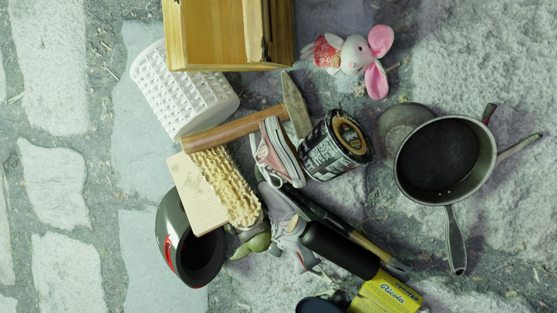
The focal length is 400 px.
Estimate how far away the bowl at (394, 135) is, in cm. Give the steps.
Edge pixels: (423, 105), (378, 157)
Real size across the line of sight ≈ 13.9 cm
Size in pixels = √((423 − 378)² + (157 − 105)²) = 69 px
Depth = focal length × real size / size in pixels = 400 × 13.9 / 69 = 80.6 cm
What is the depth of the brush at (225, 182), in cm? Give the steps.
Edge pixels: (204, 150), (251, 227)
Real size across the line of sight ≈ 20.9 cm
Size in pixels = √((251 − 204)² + (227 − 150)²) = 90 px
Depth = focal length × real size / size in pixels = 400 × 20.9 / 90 = 92.9 cm
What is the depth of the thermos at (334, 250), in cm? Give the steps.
Edge pixels: (303, 229), (378, 271)
Real size across the line of sight ≈ 18.5 cm
Size in pixels = √((378 − 303)² + (271 − 229)²) = 86 px
Depth = focal length × real size / size in pixels = 400 × 18.5 / 86 = 86.0 cm
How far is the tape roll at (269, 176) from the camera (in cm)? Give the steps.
Edge pixels: (255, 163), (288, 182)
Real size across the line of sight ≈ 9.3 cm
Size in pixels = √((288 − 255)² + (182 − 163)²) = 38 px
Depth = focal length × real size / size in pixels = 400 × 9.3 / 38 = 97.9 cm
